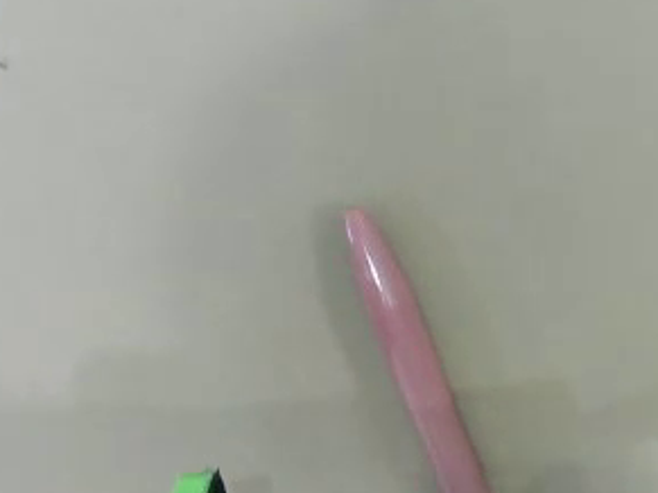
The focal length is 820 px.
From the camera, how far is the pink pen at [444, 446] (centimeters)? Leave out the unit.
16
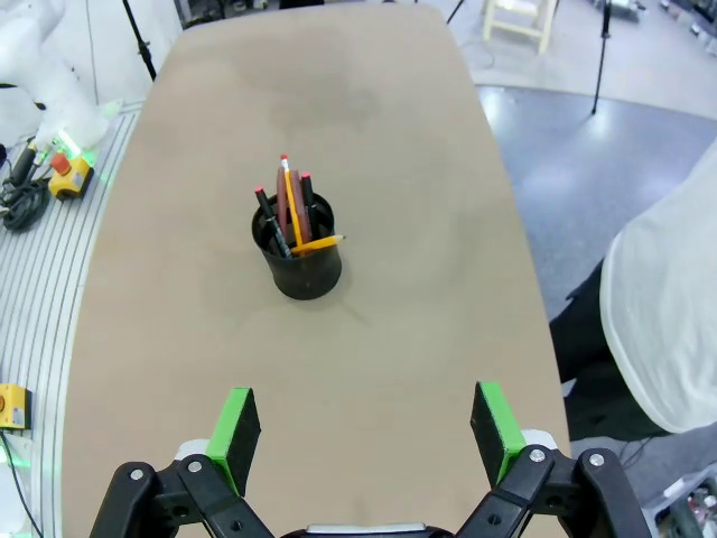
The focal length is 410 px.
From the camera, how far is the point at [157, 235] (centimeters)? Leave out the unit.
51
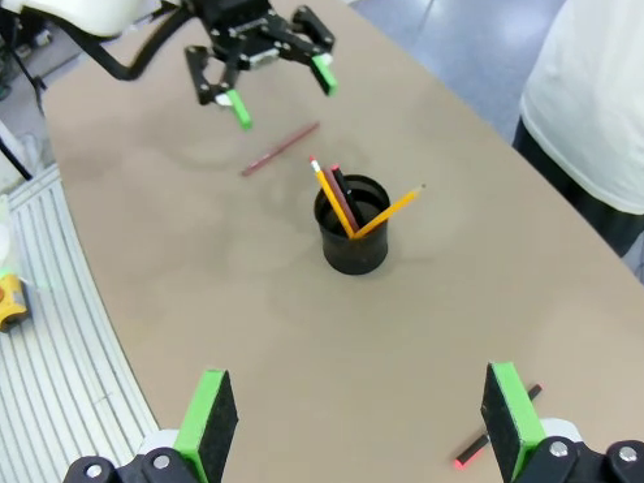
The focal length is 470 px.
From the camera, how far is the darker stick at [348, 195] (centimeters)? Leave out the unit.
53
